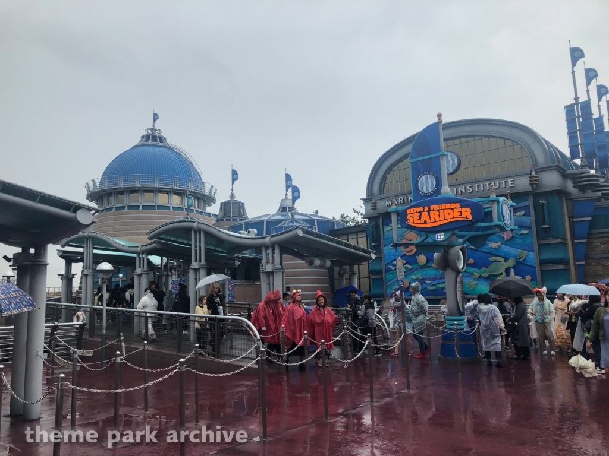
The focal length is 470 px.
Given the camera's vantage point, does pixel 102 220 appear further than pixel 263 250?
Yes

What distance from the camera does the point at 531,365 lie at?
11.3m

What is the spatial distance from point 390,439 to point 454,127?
2412cm

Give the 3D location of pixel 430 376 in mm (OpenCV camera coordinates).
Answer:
(2741, 3246, 10281)

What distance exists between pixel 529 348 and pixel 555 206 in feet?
45.8

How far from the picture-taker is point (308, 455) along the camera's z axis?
5.68 meters

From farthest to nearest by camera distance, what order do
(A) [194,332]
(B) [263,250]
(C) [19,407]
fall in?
(B) [263,250]
(A) [194,332]
(C) [19,407]

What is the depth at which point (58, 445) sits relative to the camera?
5156 millimetres

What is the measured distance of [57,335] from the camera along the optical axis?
14.0 meters

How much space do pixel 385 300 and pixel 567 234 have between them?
35.0 feet

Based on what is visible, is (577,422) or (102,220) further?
(102,220)

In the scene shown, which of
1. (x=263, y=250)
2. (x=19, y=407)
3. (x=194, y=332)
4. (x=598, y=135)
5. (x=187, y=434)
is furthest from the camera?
(x=598, y=135)

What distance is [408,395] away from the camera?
861 cm

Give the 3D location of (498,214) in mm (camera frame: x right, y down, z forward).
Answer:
(5058, -365, 12328)

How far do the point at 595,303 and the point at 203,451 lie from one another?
881 cm

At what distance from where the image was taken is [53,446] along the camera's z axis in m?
5.73

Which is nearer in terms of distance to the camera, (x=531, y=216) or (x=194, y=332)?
(x=194, y=332)

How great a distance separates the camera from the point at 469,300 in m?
26.1

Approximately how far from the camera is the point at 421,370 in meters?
11.0

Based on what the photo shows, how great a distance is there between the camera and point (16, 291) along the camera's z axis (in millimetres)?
6777

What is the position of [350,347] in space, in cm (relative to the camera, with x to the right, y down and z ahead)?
(131, 341, 1343)

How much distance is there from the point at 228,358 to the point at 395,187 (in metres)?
20.8

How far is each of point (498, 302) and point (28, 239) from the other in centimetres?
1196
